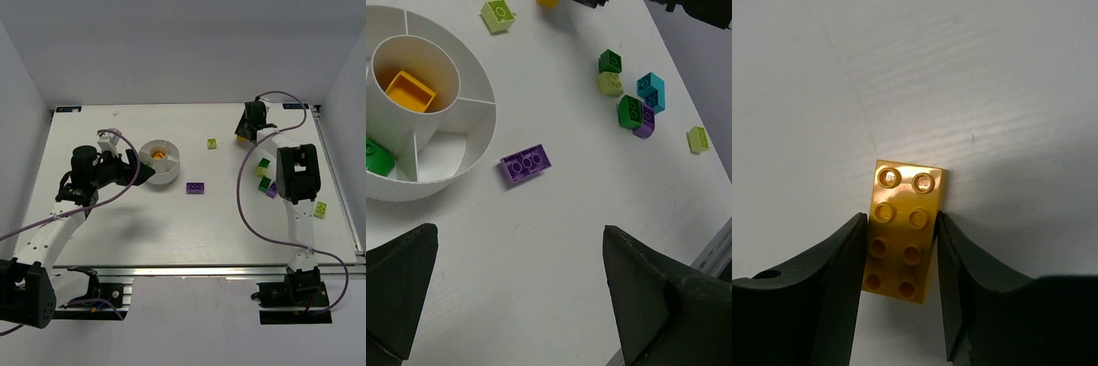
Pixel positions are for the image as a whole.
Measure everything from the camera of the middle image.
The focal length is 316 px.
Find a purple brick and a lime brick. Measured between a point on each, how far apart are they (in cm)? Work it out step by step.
Purple brick: at (526, 165), depth ≈ 38.5 cm
Lime brick: at (497, 14), depth ≈ 40.7 cm
Difference across the image ≈ 20.4 cm
Depth difference = 40.7 - 38.5 = 2.2 cm
Total distance = √(difference across the image² + depth difference²) = √(20.4² + 2.2²) = 20.5 cm
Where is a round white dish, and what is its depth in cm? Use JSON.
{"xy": [400, 189], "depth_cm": 23.7}
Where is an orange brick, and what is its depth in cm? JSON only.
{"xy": [411, 89], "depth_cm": 25.8}
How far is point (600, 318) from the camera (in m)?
0.409
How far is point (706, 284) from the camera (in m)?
0.077
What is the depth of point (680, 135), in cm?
62.3
